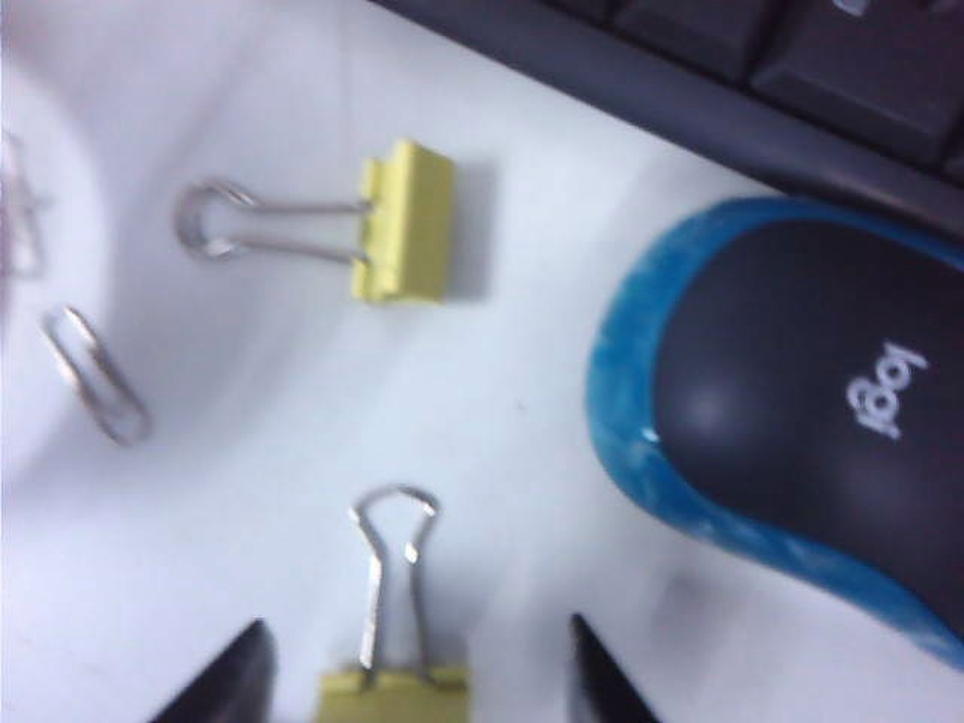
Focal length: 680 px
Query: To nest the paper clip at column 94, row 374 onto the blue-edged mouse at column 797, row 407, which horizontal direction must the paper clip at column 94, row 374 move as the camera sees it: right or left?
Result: right
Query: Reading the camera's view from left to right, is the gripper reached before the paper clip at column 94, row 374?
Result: no
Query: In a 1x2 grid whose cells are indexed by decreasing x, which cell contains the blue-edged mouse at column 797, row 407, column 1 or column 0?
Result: column 0
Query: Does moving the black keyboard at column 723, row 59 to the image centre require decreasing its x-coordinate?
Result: yes
